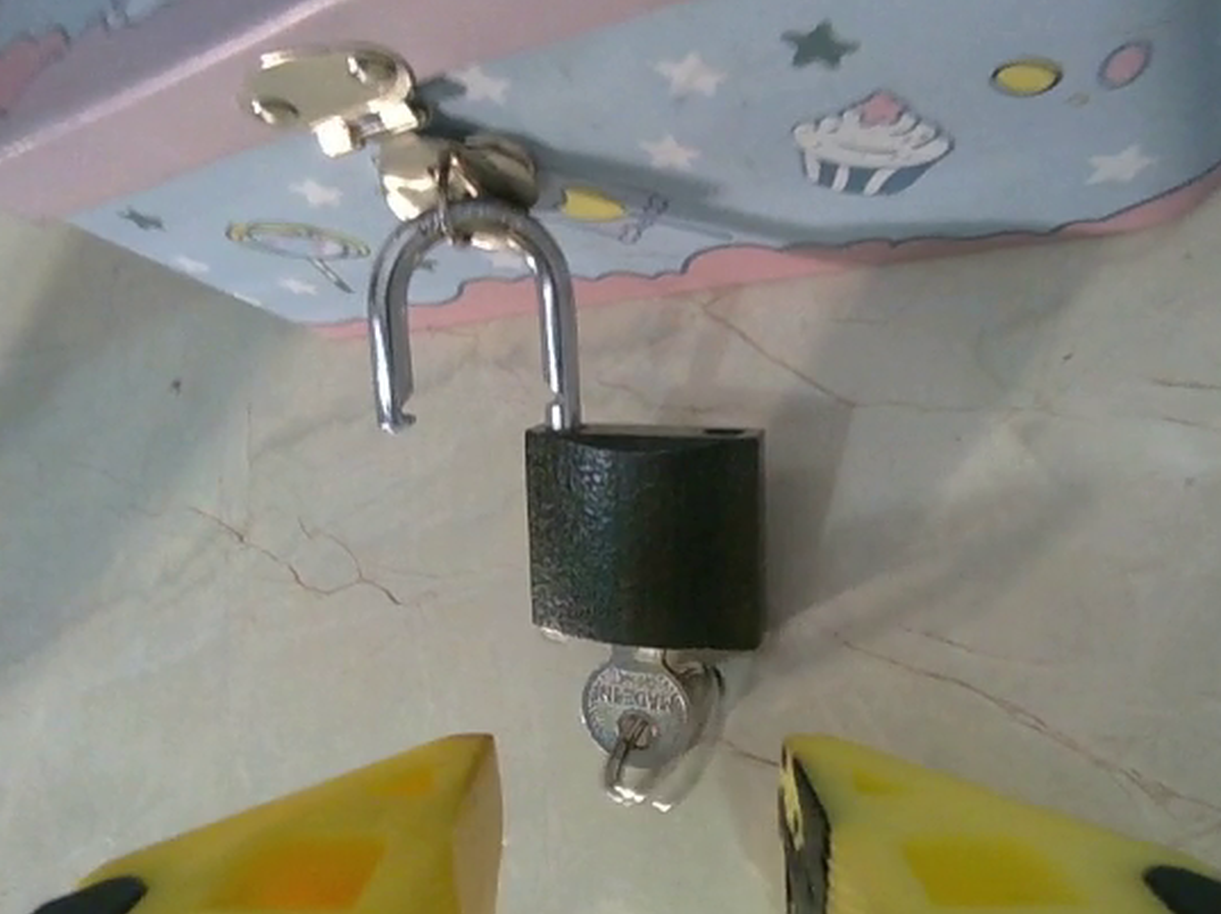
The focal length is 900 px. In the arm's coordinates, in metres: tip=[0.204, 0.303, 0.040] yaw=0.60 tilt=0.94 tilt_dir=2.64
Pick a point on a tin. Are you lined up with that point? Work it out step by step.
Tin: pixel (862, 101)
Spot straight below the gripper: (760, 777)
Gap right in the picture ≈ 0.033 m
Gap up in the picture ≈ 0.066 m
Picture right, in the arm's axes = (cos(yaw), sin(yaw)) = (cos(0.60), sin(0.60)) = (0.825, 0.565)
Picture up, in the arm's axes = (-sin(yaw), cos(yaw)) = (-0.565, 0.825)
Move = gap right · picture right + gap up · picture up = 0.033 · (0.825, 0.565) + 0.066 · (-0.565, 0.825) = (-0.010, 0.073) m
Target = tip + move = (0.204, 0.303) + (-0.010, 0.073) = (0.194, 0.376) m
Length of the move = √((-0.010)² + 0.073²) = 0.074 m
Lined up (within 0.02 m)? 0.074 ≥ 0.02, so no
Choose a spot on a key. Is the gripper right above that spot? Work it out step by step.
Key: pixel (646, 710)
Spot straight below the gripper: (760, 777)
Gap right in the picture ≈ -0.013 m
Gap up in the picture ≈ 0.008 m
Picture right, in the arm's axes = (cos(yaw), sin(yaw)) = (cos(0.60), sin(0.60)) = (0.825, 0.565)
Picture up, in the arm's axes = (-sin(yaw), cos(yaw)) = (-0.565, 0.825)
Move = gap right · picture right + gap up · picture up = -0.013 · (0.825, 0.565) + 0.008 · (-0.565, 0.825) = (-0.015, -0.001) m
Target = tip + move = (0.204, 0.303) + (-0.015, -0.001) = (0.189, 0.302) m
Length of the move = √((-0.015)² + (-0.001)²) = 0.015 m
Lined up (within 0.02 m)? 0.015 < 0.02, so yes
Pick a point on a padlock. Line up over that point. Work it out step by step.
Padlock: pixel (646, 537)
Spot straight below the gripper: (760, 777)
Gap right in the picture ≈ -0.005 m
Gap up in the picture ≈ 0.029 m
Picture right, in the arm's axes = (cos(yaw), sin(yaw)) = (cos(0.60), sin(0.60)) = (0.825, 0.565)
Picture up, in the arm's axes = (-sin(yaw), cos(yaw)) = (-0.565, 0.825)
Move = gap right · picture right + gap up · picture up = -0.005 · (0.825, 0.565) + 0.029 · (-0.565, 0.825) = (-0.021, 0.021) m
Target = tip + move = (0.204, 0.303) + (-0.021, 0.021) = (0.183, 0.324) m
Length of the move = √((-0.021)² + 0.021²) = 0.030 m
Lined up to begin with (within 0.02 m)? 0.030 ≥ 0.02, so no
